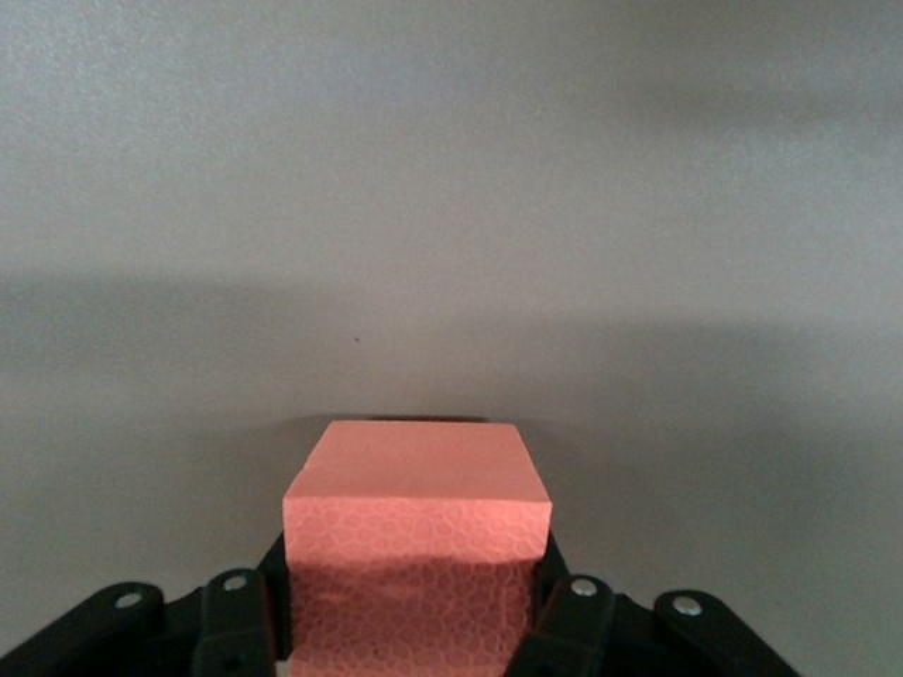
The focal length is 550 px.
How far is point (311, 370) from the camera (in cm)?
18.5
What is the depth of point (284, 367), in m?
0.184
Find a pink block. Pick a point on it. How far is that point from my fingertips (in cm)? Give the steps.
Where the fingertips would meet: pixel (421, 551), depth ≈ 16.4 cm
Pink block: pixel (418, 521), depth ≈ 12.2 cm
Forward = object depth - fingertip depth = 12.2 - 16.4 = -4.2 cm
Right of the fingertips ≈ 0.2 cm
Down from the fingertips ≈ -2.3 cm
Distance = √(forward² + right² + down²) = √((-4.2)² + 0.2² + (-2.3)²) = 4.8 cm
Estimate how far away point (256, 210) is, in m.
0.171
